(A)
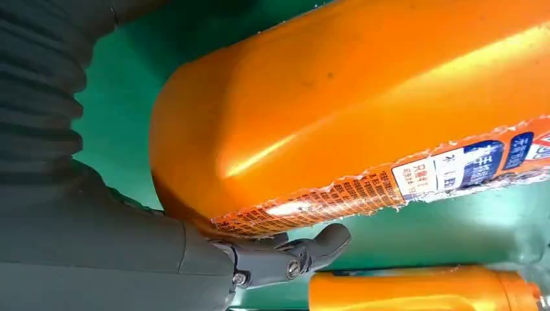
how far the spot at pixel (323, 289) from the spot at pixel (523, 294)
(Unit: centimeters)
I get 26.0 centimetres.
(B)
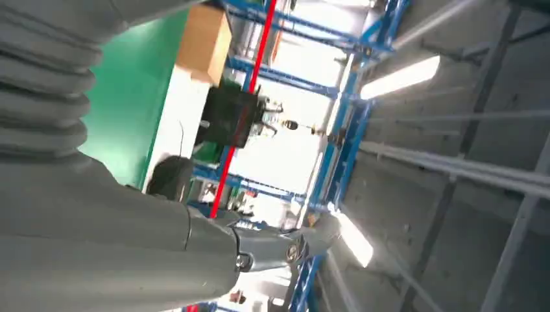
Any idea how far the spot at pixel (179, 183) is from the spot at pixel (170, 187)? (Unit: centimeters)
I'd say 3.8 centimetres.
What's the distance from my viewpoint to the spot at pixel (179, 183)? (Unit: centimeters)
That's 109.4 centimetres.
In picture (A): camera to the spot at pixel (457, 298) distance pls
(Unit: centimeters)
Looks like 37.7 centimetres.
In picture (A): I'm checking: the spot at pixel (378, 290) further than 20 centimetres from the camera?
yep
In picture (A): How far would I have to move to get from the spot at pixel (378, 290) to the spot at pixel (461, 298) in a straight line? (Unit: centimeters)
Close to 10.6 centimetres.
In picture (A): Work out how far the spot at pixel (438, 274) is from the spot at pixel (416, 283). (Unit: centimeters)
I get 3.3 centimetres.
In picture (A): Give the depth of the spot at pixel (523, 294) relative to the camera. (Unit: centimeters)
36.5 centimetres, roughly.
